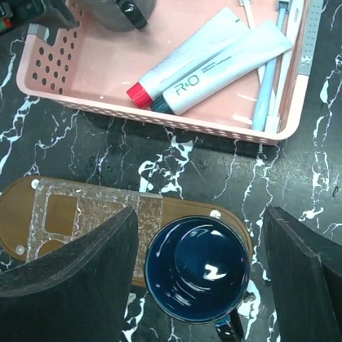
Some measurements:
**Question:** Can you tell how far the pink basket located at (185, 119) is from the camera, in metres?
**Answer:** Its depth is about 0.339 m.

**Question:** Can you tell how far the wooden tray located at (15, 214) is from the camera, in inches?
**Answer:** It's 17.2 in away.

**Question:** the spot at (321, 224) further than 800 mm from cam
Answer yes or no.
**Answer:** no

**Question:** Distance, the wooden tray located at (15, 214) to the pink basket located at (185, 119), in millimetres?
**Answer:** About 244 mm, straight-line.

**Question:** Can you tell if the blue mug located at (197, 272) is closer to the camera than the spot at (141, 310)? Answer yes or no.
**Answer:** yes

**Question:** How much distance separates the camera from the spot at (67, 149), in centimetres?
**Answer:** Approximately 46.1 cm.

